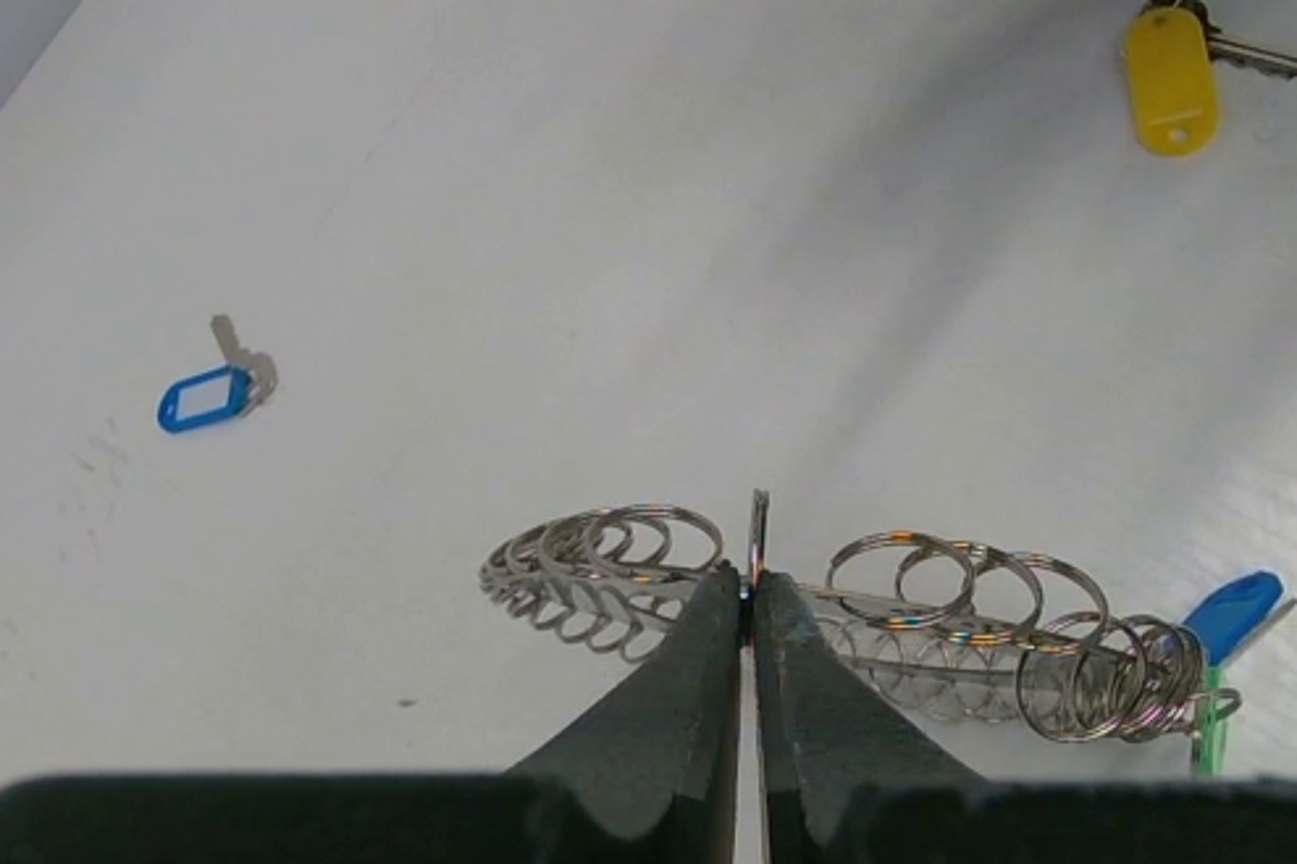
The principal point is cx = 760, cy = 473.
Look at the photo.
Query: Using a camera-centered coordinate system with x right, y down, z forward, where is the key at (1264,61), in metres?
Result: (0.146, -0.119, 0.295)
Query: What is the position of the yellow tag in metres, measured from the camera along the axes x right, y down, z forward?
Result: (0.120, -0.116, 0.299)
